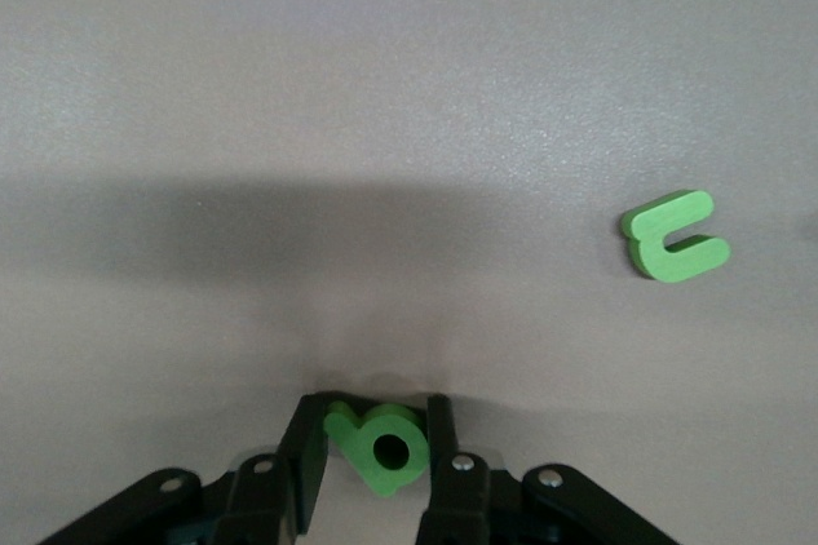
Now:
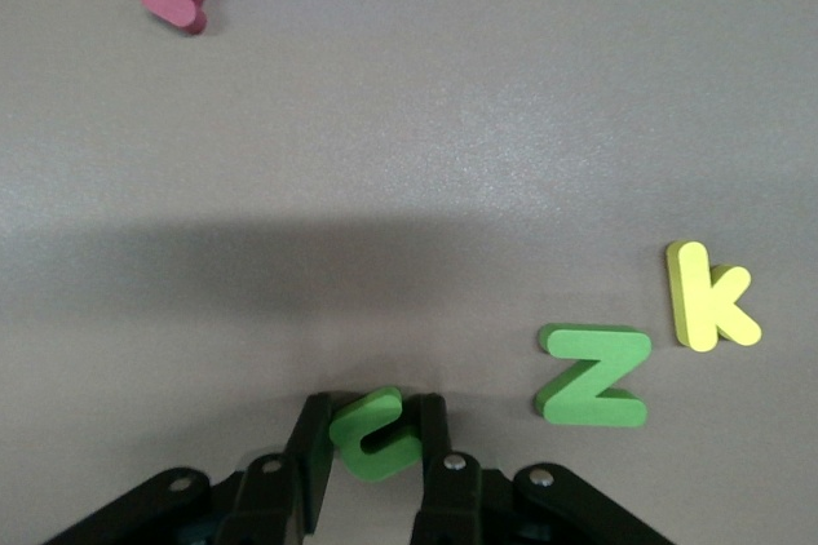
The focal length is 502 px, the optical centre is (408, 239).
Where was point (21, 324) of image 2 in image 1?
[311, 63]
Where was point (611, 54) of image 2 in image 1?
out of view
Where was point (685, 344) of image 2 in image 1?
out of view
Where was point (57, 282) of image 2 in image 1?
[357, 22]
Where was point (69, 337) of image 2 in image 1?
[359, 84]
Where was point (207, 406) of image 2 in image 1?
[492, 179]
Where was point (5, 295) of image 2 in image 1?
[300, 28]
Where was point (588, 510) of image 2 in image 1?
on the gripper
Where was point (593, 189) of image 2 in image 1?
out of view
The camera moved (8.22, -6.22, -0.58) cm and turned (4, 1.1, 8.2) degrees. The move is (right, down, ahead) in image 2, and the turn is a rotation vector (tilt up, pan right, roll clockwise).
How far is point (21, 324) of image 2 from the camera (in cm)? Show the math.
In image 1: (311, 63)
Lens distortion: small
With the camera's turn undone = (311, 63) rotated by (-4, -1.1, -8.2) degrees = (282, 117)
Shift in x = 282 - 21 = 261 px
Pixels from centre = 282 - 408 = -126 px
Depth = (focal length * move right - pixels from centre * move ahead) / shift = (502 * 8.22 - (-126) * (-0.58)) / 261 = (4126.44 - 73.08) / 261 = 4053.36 / 261 = 15.5 cm
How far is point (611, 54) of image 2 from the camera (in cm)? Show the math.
In image 1: out of view, so can't triangulate
Depth by eye ~ 15.1 cm
